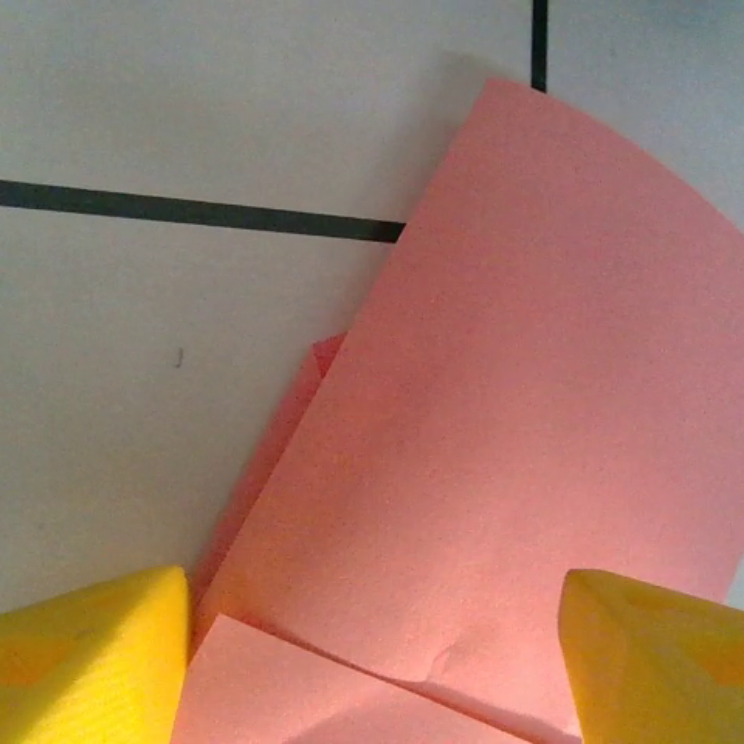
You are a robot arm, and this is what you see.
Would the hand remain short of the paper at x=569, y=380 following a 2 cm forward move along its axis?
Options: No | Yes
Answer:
Yes
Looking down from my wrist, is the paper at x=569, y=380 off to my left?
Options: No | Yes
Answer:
No
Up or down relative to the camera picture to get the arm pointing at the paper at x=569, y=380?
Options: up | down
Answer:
up
